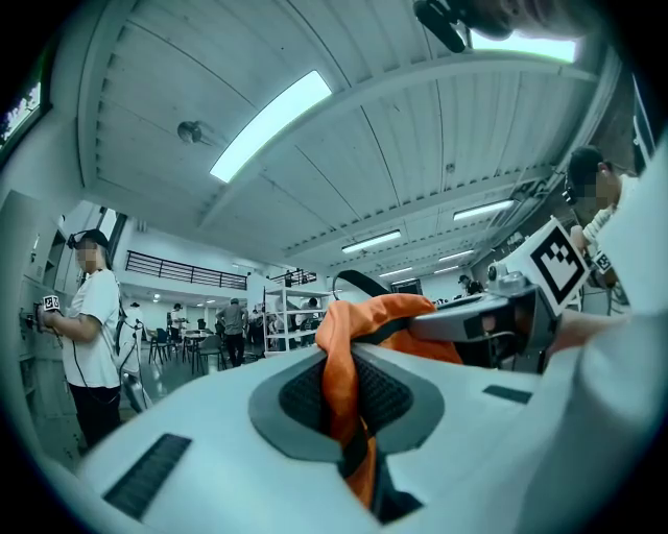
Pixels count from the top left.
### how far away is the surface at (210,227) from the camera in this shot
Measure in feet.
6.9 ft

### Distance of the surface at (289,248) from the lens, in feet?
11.5 ft

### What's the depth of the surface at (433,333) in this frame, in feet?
0.5 ft

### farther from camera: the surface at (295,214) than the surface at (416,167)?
yes

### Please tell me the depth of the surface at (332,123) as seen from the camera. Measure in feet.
3.7 ft

